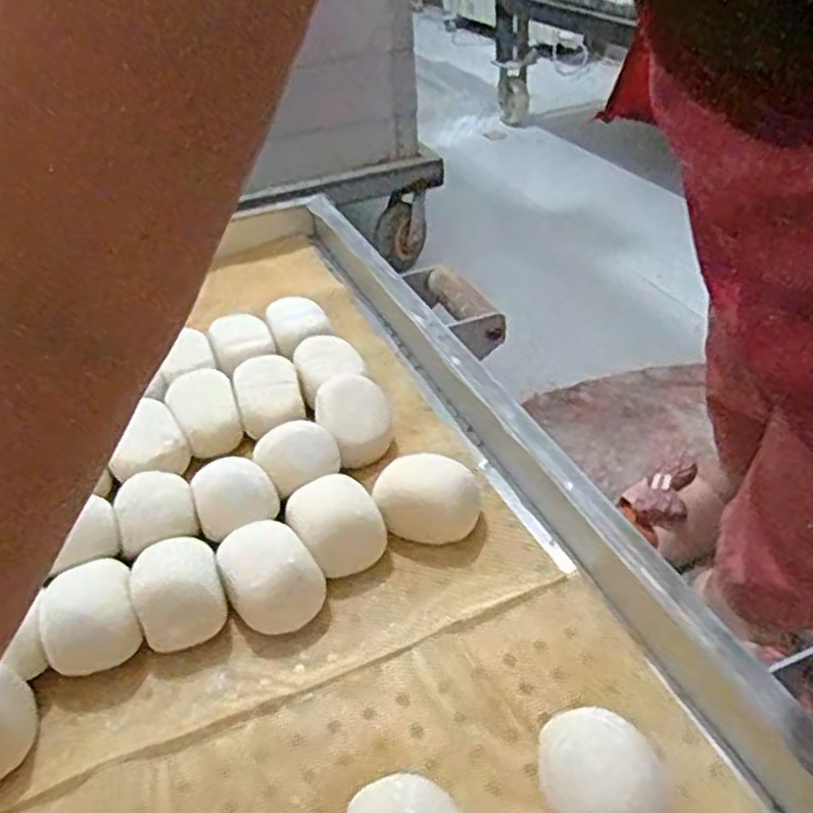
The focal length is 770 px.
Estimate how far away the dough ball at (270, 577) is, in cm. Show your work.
Endpoints: (238, 529), (302, 628)
Actual size ≈ 7.4 cm
Size in pixels = sqrt((302 - 238)^2 + (628 - 529)^2) = 118 px
Distance = focal length * actual size / size in pixels = 770 * 7.4 / 118 = 48.3 cm
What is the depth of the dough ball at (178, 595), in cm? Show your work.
Endpoints: (163, 540), (192, 647)
Actual size ≈ 6.7 cm
Size in pixels = sqrt((192 - 163)^2 + (647 - 540)^2) = 111 px
Distance = focal length * actual size / size in pixels = 770 * 6.7 / 111 = 46.5 cm
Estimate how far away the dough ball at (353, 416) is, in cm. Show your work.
Endpoints: (353, 374), (353, 469)
Actual size ≈ 7.1 cm
Size in pixels = 469 - 374 = 95 px
Distance = focal length * actual size / size in pixels = 770 * 7.1 / 95 = 57.5 cm
